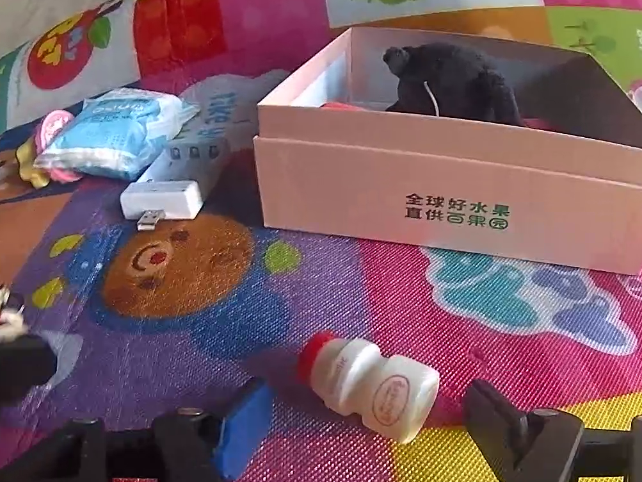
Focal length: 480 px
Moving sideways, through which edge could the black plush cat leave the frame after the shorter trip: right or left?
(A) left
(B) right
B
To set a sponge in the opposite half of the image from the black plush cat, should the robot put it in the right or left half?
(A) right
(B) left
B
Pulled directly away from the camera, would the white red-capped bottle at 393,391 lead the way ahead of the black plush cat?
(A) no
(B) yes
A
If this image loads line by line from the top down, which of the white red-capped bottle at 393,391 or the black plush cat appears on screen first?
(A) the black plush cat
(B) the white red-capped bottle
A
